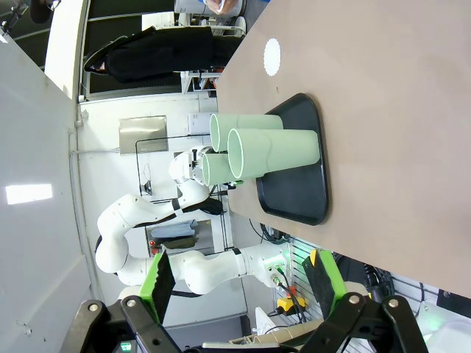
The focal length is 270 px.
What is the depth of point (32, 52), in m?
3.072
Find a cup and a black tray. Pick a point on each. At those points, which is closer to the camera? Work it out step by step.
Cup: pixel (259, 152), depth ≈ 42.9 cm
Black tray: pixel (291, 194), depth ≈ 61.1 cm
Compare the depths: 42.9 < 61.1
Answer: cup
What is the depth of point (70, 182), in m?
3.449
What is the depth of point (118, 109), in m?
4.036
